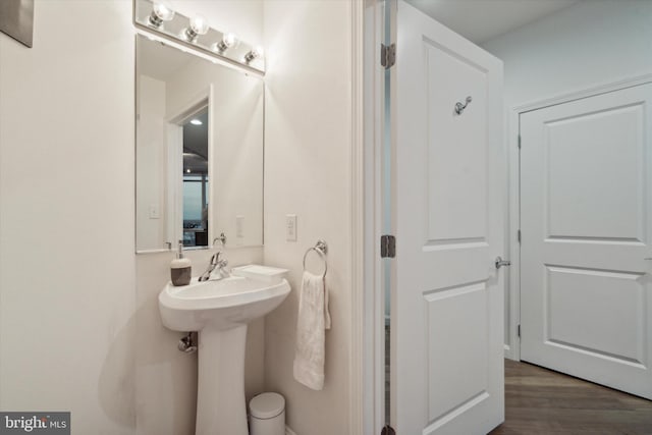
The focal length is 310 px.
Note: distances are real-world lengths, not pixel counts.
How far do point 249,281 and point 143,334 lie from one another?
1.65 ft

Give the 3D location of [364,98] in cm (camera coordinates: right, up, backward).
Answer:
(15, 47, -122)

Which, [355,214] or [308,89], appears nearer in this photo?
[355,214]

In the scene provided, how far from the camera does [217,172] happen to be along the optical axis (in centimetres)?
163

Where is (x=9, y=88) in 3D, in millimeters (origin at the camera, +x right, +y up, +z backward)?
(-1073, 439, -1045)

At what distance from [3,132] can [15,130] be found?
0.03 m

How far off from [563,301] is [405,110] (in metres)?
2.03

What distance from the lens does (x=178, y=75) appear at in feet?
4.88

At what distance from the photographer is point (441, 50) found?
4.66ft

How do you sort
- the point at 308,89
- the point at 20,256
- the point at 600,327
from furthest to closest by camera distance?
the point at 600,327, the point at 308,89, the point at 20,256

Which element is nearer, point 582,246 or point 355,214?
point 355,214

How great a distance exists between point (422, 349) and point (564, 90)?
222 cm

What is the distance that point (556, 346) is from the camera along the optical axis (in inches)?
90.8

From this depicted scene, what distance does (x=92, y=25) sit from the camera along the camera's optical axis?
124 cm

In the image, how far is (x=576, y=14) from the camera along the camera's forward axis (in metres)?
2.20

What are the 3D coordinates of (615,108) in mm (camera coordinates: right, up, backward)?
(1923, 723, -2043)

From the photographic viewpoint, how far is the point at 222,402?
54.2 inches

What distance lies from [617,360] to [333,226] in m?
2.23

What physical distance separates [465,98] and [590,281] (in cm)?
169

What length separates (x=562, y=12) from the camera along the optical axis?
2.26m

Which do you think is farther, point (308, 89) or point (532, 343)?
point (532, 343)

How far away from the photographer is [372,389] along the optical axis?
1248 millimetres

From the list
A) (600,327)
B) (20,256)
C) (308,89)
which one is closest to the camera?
(20,256)
